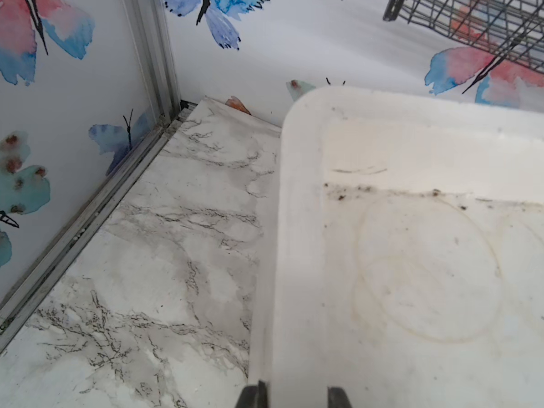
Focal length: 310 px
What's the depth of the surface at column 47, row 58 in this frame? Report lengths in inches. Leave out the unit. 13.3
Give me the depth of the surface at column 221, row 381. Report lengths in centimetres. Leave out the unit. 29.9
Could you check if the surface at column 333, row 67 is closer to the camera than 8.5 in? Nope.
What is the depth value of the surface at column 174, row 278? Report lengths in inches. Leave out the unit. 13.8
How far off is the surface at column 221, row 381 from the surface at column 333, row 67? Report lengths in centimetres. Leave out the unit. 36.8
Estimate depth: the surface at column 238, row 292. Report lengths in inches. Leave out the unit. 13.7
